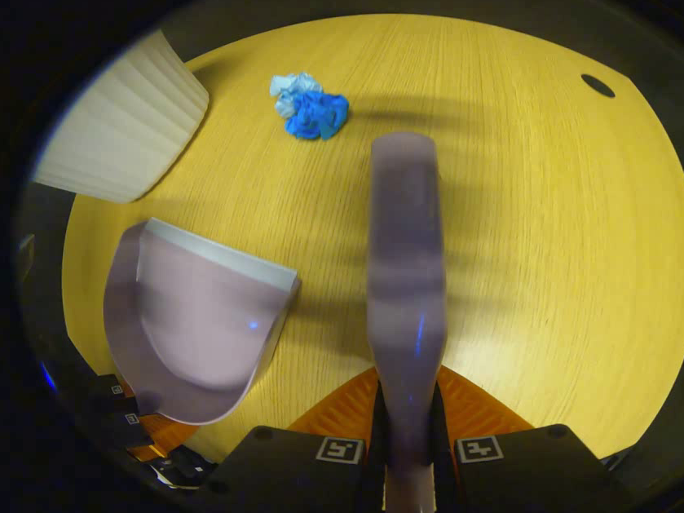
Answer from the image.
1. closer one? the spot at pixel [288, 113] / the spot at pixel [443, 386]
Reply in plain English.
Of the two, the spot at pixel [288, 113] and the spot at pixel [443, 386], the one nearest the camera is the spot at pixel [443, 386].
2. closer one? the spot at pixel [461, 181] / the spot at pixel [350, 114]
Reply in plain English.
Of the two, the spot at pixel [461, 181] and the spot at pixel [350, 114], the one nearest the camera is the spot at pixel [461, 181].
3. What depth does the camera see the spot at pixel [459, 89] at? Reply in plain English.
The spot at pixel [459, 89] lies at roughly 168 millimeters from the camera.
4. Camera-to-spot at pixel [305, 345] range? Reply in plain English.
From where the picture was taken, the spot at pixel [305, 345] is about 165 millimeters away.
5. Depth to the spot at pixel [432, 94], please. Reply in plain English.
From where the picture was taken, the spot at pixel [432, 94] is about 172 millimeters away.
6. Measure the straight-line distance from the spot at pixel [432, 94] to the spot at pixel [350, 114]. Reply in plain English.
The estimated distance from the spot at pixel [350, 114] to the spot at pixel [432, 94] is 73 millimeters.
